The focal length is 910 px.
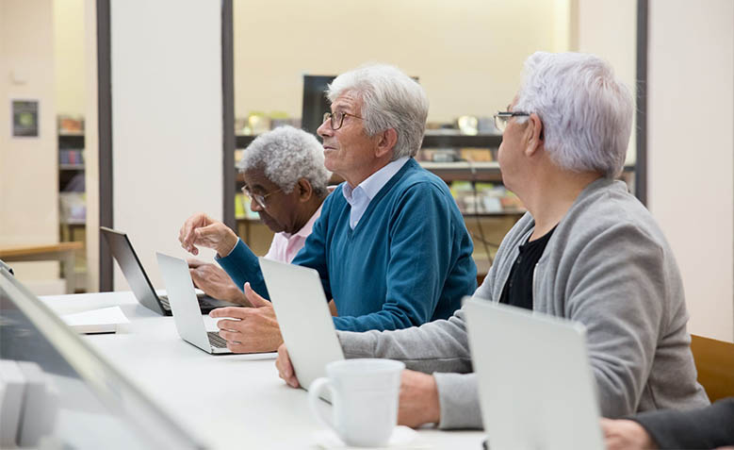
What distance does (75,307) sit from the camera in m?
2.68

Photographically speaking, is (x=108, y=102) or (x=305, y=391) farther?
(x=108, y=102)

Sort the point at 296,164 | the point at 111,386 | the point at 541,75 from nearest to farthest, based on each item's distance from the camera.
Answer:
1. the point at 111,386
2. the point at 541,75
3. the point at 296,164

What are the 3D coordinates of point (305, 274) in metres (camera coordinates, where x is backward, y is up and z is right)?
(-1.35, -0.07, -0.09)

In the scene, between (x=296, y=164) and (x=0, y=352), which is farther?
(x=296, y=164)

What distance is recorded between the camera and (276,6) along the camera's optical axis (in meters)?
4.79

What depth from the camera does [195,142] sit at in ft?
15.3

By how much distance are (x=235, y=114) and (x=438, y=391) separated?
11.8ft

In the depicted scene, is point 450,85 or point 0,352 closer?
point 0,352

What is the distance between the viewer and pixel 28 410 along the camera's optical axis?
104cm

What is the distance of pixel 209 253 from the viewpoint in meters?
4.70

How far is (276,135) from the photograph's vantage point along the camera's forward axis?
3.09 meters

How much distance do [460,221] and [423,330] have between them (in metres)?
0.60

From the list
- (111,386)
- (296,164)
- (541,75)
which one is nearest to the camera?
(111,386)

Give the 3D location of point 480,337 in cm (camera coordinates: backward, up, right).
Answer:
(-95, -12, 12)

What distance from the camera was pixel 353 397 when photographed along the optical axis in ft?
3.77

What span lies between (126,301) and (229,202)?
192cm

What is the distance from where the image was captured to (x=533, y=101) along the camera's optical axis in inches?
61.0

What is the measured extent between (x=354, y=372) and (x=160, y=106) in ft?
12.1

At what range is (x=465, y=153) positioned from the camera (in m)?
5.09

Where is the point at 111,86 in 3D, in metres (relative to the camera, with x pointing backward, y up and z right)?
(-4.54, 0.69, -1.28)

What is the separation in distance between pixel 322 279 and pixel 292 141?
656mm

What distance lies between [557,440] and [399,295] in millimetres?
1105
